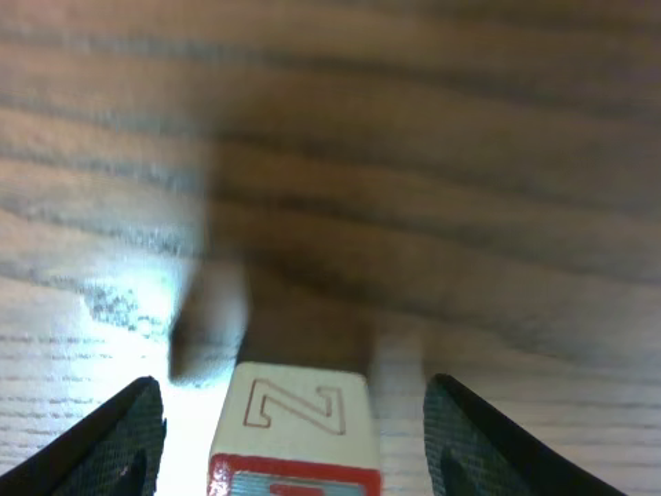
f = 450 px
What depth does the camera see the cream block located at (295, 427) at (centimetres)? Number only. -> 8.1
From where this photo was taken, how far away is pixel (295, 404) (centimetres)? Number only. -> 8.8
Distance of pixel (486, 212) from camera < 6.1 cm? (Y/N) -> N.
If I'm looking through this camera, how far away is pixel (50, 123) (centimetres)? Number only. -> 8.6
Say how far pixel (438, 106) is from the cream block located at (295, 427). (in centimetres) Number only. -> 6.7
the depth at pixel (438, 106) (centimetres)? Number only. -> 9.0
Give me the depth of pixel (652, 265). (in centimetres) Number only. -> 10.1
Distance of pixel (613, 163) from the lens (centimetres)? Number only. -> 9.5
